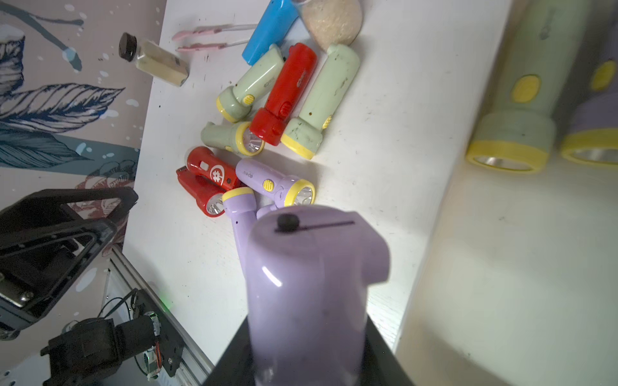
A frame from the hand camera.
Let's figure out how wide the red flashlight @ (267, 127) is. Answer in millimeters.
34 millimeters wide.

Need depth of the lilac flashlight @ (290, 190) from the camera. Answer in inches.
Around 9.7 inches.

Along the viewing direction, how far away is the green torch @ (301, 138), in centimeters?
The camera is 24.7 centimeters from the green torch @ (301, 138).

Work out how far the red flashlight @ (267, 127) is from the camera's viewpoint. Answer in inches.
11.0 inches from the camera.

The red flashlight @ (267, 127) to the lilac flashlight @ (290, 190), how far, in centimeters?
They're about 8.9 centimeters apart.

